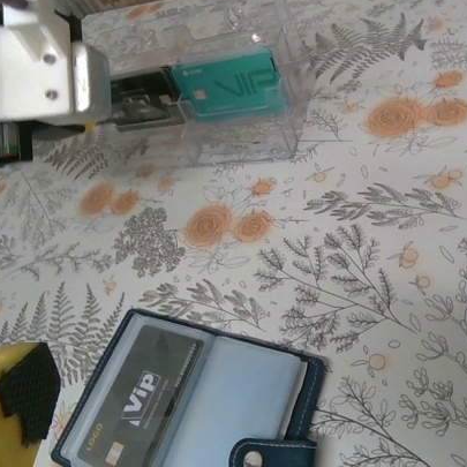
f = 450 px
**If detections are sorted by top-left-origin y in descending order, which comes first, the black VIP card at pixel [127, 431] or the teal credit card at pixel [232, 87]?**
the black VIP card

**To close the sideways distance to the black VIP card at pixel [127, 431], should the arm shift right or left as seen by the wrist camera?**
left

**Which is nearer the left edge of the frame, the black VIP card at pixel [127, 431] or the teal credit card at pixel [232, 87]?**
the black VIP card

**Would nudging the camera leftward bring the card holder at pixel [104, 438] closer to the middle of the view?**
yes

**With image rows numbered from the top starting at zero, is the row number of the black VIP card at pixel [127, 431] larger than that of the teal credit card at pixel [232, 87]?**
yes

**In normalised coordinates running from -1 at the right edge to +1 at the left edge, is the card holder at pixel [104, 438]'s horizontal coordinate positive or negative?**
positive

